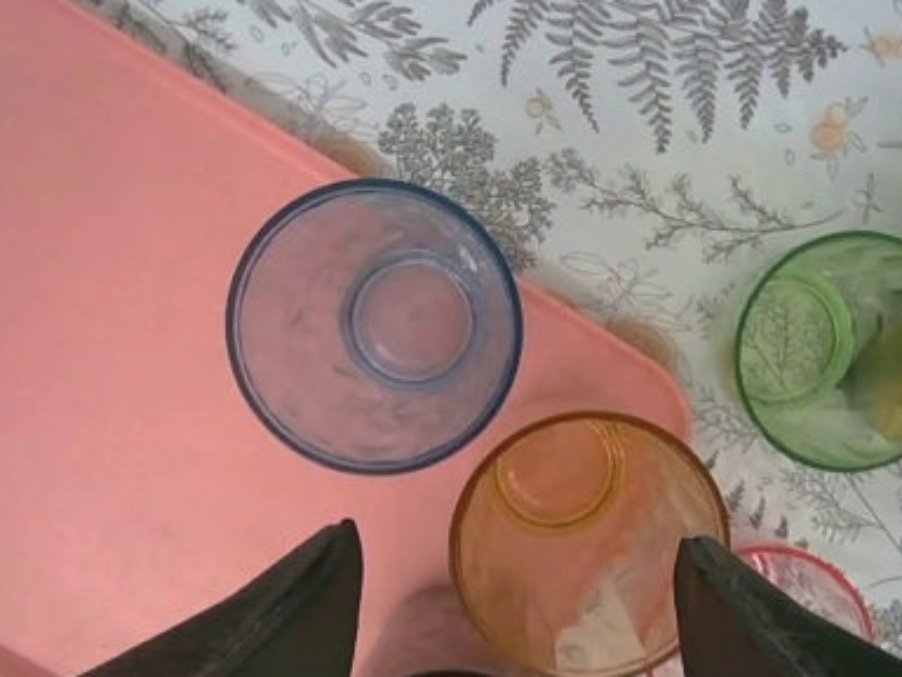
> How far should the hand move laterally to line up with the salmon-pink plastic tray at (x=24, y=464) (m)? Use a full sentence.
The side offset from the fingertips to the salmon-pink plastic tray at (x=24, y=464) works out to 0.219 m left.
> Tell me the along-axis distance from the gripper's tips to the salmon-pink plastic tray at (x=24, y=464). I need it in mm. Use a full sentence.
The axial distance from the jaws to the salmon-pink plastic tray at (x=24, y=464) is 165 mm.
